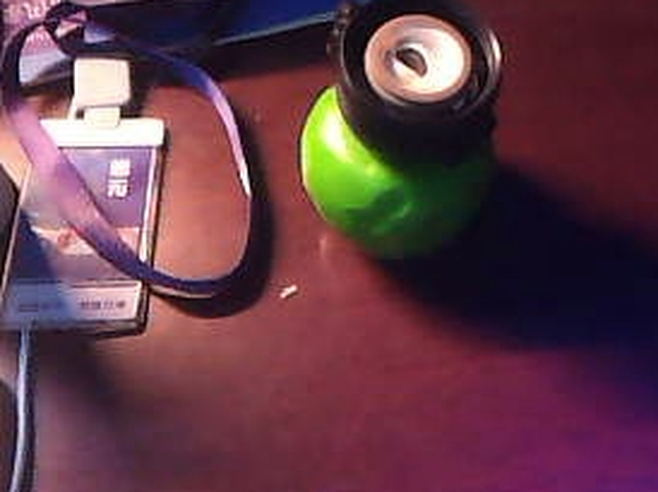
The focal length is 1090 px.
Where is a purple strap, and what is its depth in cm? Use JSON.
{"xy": [58, 176], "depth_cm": 49.8}
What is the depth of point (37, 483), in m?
0.43
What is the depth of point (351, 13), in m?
0.42
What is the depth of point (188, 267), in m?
0.48
